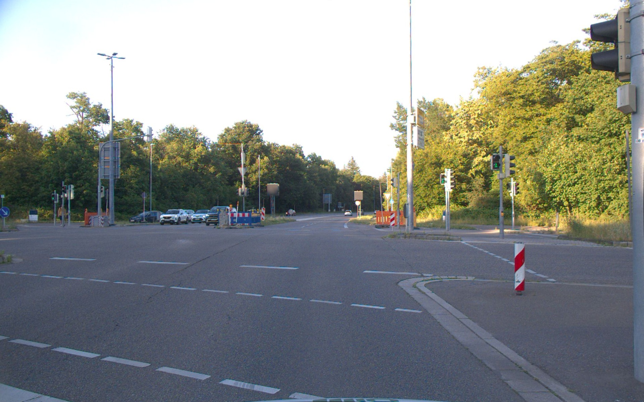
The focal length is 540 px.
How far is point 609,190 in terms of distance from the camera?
3891cm

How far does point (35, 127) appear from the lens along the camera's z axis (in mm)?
67011

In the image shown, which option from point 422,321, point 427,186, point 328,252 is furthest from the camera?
point 427,186

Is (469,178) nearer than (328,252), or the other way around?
(328,252)

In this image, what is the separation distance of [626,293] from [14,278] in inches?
457

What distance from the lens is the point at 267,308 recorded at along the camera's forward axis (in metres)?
7.82

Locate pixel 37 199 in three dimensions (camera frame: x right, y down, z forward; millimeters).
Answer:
(-33640, 174, 62931)

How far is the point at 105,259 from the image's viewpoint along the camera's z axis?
14834 millimetres

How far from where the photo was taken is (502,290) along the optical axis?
30.4 ft

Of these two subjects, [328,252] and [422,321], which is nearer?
[422,321]

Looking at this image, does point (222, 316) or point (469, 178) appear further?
point (469, 178)

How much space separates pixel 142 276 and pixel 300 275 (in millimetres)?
3302

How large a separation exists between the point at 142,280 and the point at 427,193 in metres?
49.6

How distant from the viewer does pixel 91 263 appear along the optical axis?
14.0m

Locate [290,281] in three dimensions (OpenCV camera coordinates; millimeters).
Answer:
(-704, 1546, 10527)

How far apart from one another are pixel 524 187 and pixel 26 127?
57641 millimetres

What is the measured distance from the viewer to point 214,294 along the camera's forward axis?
352 inches

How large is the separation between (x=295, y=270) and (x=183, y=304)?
13.7ft

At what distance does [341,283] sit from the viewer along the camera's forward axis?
10.00m

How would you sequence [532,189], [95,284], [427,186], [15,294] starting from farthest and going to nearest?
[427,186] > [532,189] > [95,284] > [15,294]

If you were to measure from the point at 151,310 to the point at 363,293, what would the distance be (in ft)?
11.1

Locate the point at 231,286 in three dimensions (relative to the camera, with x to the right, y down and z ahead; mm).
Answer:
(-1728, 1533, 9817)

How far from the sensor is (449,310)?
775 centimetres
